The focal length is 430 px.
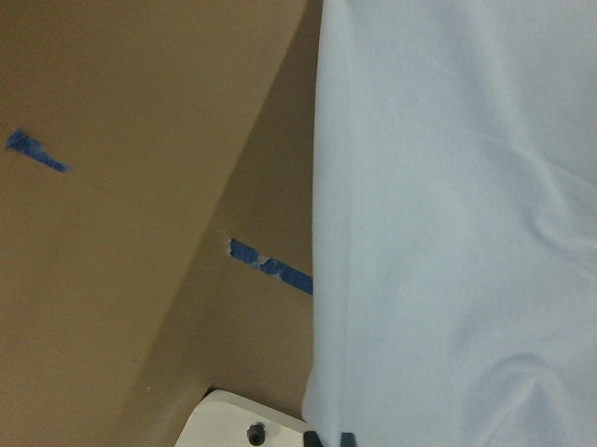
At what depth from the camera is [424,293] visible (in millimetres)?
291

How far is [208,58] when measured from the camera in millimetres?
273

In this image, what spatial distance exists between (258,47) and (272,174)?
8.1 centimetres

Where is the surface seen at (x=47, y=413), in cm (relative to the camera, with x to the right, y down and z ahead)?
(-15.2, 11.3, 26.1)

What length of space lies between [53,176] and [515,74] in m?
0.31

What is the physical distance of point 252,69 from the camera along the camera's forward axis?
27.6 cm

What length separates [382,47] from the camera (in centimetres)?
28.1

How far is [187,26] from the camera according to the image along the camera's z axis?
0.888 ft

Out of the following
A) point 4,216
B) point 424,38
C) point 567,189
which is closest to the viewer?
point 4,216

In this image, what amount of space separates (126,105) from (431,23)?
0.20 meters

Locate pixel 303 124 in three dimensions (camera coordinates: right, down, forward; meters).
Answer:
(0.003, -0.066, 0.281)

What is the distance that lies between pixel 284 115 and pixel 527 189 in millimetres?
178

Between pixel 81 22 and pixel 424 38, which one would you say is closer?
pixel 81 22

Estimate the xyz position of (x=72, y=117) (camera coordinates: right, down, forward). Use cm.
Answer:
(-13.7, -6.6, 26.3)

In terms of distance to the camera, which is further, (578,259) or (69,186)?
(578,259)

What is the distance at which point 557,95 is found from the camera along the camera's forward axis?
0.30 m

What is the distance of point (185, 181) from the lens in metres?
0.27

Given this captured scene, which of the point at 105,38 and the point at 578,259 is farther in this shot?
the point at 578,259

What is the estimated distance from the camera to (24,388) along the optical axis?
259 millimetres

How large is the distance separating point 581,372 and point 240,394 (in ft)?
0.78

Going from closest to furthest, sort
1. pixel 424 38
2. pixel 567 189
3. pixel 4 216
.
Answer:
pixel 4 216, pixel 424 38, pixel 567 189

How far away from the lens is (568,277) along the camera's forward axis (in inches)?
12.13
